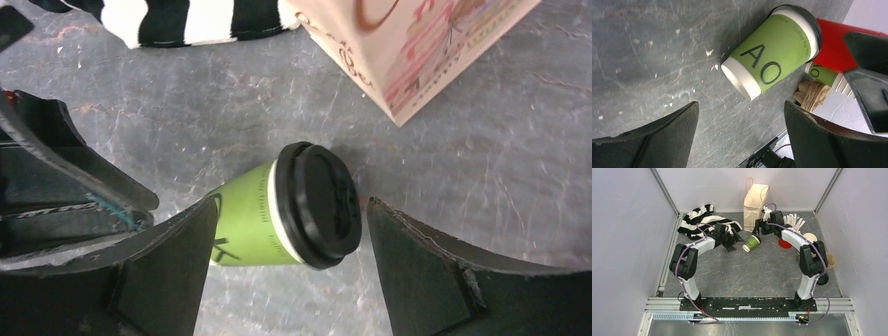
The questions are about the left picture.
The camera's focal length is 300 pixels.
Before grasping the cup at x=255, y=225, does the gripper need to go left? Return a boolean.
True

